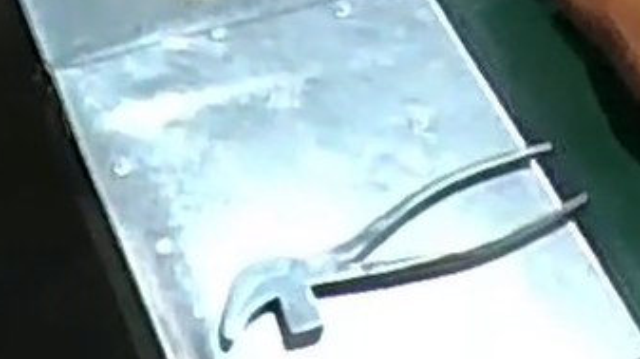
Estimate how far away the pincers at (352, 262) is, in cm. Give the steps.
Edges: (224, 300), (553, 147)
Real size: about 17.7 cm
Size in pixels = sqrt((553 - 224)^2 + (300 - 147)^2) = 363 px
Focal length: about 1400 px
Depth = focal length * real size / size in pixels = 1400 * 17.7 / 363 = 68.3 cm
